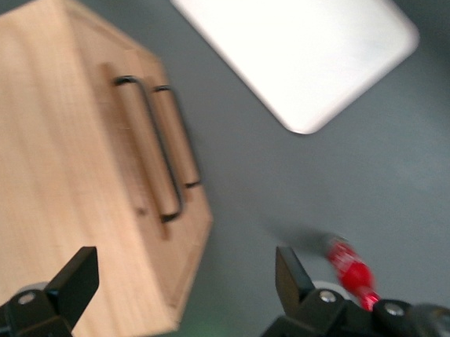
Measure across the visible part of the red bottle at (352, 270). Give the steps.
True size ~ 5.1 cm
Edges: (340, 280), (363, 262)
Apparent size = sqrt((363 - 340)**2 + (280 - 262)**2) = 29 px
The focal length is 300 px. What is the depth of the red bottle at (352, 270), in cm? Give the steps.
Depth = focal length * true size / apparent size = 300 * 5.1 / 29 = 52.8 cm
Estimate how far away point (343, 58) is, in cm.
55.1
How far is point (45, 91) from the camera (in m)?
0.286
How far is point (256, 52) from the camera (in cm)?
57.2
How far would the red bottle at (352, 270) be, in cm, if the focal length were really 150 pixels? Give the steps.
Depth = focal length * true size / apparent size = 150 * 5.1 / 29 = 26.4 cm
